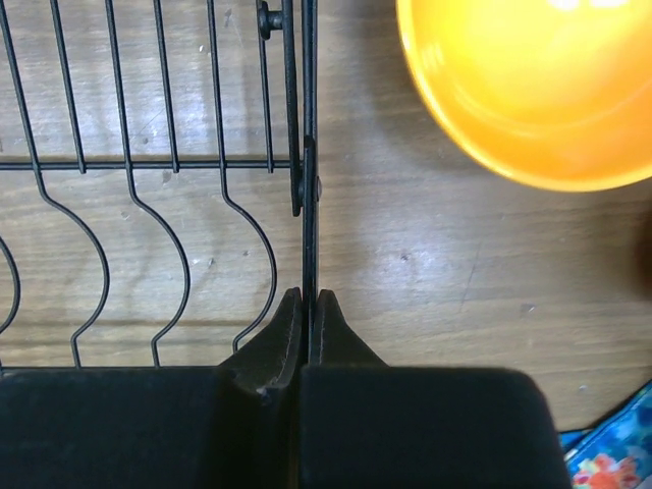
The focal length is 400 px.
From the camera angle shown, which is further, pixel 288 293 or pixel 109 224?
pixel 109 224

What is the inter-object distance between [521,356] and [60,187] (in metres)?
0.234

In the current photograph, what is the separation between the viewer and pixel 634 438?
21.2 cm

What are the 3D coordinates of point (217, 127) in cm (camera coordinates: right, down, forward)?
(-4.6, -4.9, 16.4)

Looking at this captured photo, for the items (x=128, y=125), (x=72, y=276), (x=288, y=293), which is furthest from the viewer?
(x=72, y=276)

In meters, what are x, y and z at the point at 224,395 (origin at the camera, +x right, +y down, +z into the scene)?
(-0.010, 0.015, 0.039)

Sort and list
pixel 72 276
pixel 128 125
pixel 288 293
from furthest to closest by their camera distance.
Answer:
1. pixel 72 276
2. pixel 128 125
3. pixel 288 293

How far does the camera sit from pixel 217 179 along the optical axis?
0.175 metres

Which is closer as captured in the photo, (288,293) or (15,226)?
(288,293)

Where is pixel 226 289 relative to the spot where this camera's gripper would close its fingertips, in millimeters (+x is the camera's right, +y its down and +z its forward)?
(-43, 1, 42)

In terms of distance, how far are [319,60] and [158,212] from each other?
3.77 inches

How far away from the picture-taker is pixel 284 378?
0.236 feet

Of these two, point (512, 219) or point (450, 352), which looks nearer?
point (512, 219)

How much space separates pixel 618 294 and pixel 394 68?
6.04 inches

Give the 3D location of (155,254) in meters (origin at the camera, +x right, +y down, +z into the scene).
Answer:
(-0.080, 0.004, 0.185)

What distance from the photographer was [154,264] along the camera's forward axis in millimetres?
186

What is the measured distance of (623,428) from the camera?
21.1cm

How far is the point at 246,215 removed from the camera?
0.178m

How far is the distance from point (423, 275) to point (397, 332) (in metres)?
0.032

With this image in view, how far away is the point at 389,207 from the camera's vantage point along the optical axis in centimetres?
17.9

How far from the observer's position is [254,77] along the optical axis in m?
0.162

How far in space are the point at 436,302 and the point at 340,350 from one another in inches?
4.60

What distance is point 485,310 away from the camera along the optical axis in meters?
0.195

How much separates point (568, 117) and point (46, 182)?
0.703 ft

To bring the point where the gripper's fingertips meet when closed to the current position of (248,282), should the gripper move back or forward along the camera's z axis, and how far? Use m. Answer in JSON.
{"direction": "forward", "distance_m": 0.041}

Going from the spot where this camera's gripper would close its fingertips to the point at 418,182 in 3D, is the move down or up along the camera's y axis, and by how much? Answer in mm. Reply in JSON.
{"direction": "up", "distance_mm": 48}

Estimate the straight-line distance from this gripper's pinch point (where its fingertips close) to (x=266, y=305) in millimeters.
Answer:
50
